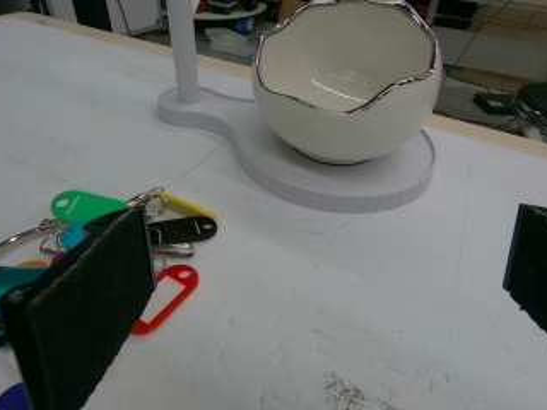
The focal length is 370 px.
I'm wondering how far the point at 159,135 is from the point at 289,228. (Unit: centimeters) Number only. 15.5
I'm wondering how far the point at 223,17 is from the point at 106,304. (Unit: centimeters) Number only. 282.3
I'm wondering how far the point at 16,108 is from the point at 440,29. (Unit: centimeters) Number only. 167.7
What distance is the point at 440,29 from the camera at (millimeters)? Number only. 1559
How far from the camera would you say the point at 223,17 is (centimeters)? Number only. 255.6
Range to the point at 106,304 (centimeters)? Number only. 7.2
